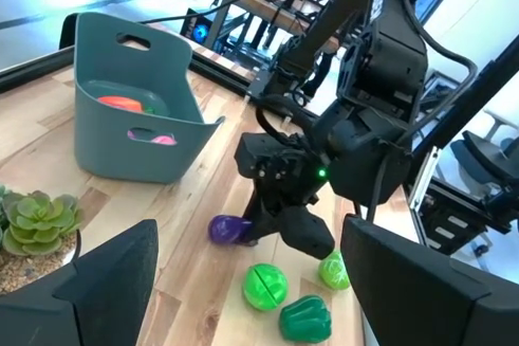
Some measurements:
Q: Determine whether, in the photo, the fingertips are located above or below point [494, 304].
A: The fingertips appear above point [494, 304] in the photo.
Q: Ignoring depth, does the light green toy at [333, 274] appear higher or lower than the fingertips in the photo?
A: In the photo, the light green toy at [333, 274] appears lower than the fingertips.
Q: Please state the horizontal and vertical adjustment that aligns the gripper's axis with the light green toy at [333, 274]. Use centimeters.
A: The move is 14.1 cm right and 21.8 cm down.
